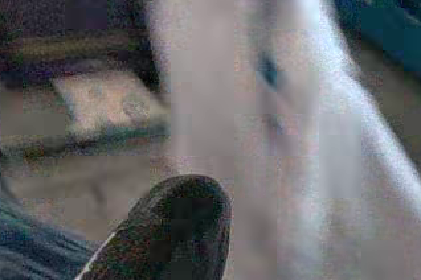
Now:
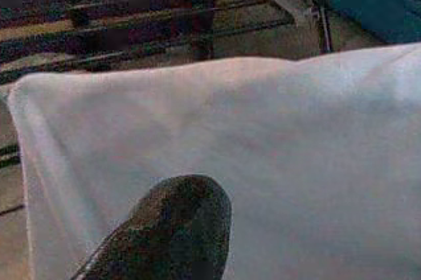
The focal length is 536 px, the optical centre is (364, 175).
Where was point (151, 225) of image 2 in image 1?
on the gripper
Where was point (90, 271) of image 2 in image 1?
on the gripper
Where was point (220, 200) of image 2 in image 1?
on the gripper
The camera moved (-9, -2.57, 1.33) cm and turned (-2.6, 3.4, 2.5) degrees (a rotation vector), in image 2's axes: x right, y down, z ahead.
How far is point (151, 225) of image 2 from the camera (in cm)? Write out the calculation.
Match in image 1: it moves with the camera, so can't triangulate
Depth ≈ 7.7 cm
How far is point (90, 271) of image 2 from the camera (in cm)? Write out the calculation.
Match in image 1: it moves with the camera, so can't triangulate
Depth ≈ 6.7 cm
